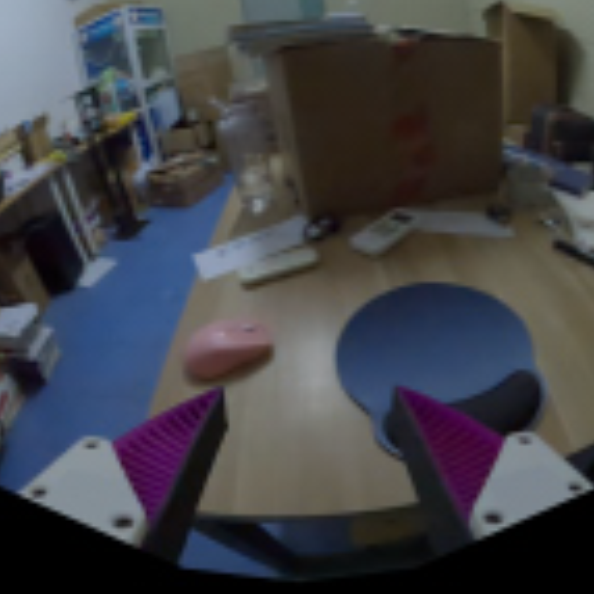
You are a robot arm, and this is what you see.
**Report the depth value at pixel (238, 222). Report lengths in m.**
0.702 m.

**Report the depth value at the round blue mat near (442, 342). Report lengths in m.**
0.381 m.

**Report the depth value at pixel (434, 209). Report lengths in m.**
0.615 m.

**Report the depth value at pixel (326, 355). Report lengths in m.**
0.404 m.

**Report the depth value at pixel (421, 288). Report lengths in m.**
0.455 m.

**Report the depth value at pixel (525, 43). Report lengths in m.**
1.417 m.

